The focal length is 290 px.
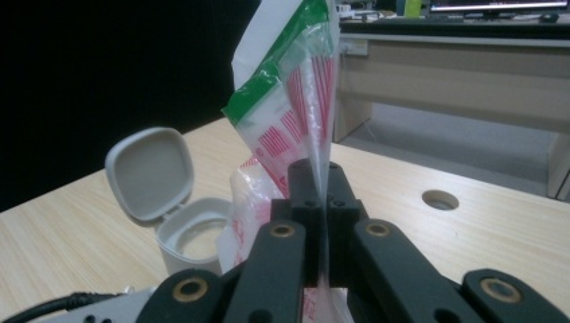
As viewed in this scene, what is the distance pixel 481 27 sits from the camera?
4.104 ft

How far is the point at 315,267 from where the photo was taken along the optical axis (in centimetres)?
8.1

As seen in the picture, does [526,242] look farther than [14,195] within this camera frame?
No

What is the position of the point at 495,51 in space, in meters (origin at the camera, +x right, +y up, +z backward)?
(0.954, 0.497, -1.313)

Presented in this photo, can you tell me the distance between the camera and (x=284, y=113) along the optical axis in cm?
14.1

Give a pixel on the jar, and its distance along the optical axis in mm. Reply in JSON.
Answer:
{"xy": [191, 236], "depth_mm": 279}

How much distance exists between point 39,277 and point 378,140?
1.988 meters

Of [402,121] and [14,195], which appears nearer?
[14,195]

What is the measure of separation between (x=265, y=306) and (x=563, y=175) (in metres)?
1.791

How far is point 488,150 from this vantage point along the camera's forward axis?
6.127 feet

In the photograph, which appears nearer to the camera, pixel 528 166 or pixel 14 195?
pixel 14 195

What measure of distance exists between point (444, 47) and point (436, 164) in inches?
26.38

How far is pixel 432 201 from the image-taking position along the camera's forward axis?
427mm

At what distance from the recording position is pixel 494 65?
133.7cm

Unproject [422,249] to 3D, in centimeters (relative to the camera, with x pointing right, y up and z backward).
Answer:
(16.4, -10.4, -34.6)

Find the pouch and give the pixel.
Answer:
(296, 86)

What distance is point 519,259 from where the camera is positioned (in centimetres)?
32.6

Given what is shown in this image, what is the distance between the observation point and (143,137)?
0.241 metres

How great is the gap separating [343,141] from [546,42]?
1.158 m
